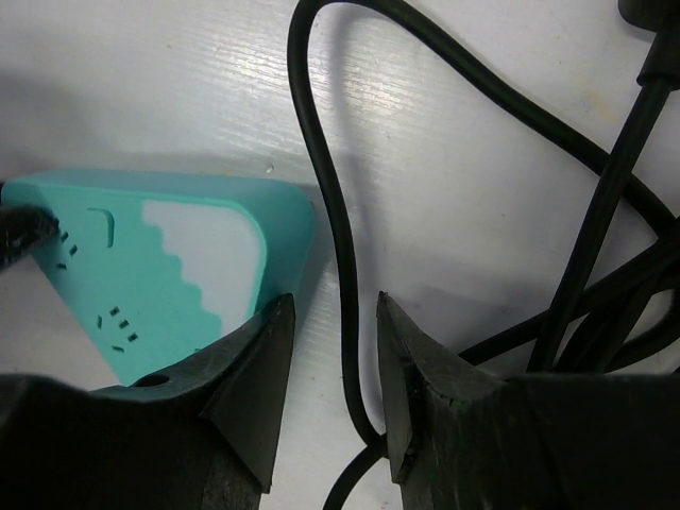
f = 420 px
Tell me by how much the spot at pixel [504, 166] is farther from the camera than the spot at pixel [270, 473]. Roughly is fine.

0.03 meters.

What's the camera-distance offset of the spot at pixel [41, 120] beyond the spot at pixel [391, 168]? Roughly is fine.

0.04 meters.

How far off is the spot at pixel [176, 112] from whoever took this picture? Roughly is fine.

0.18 meters.

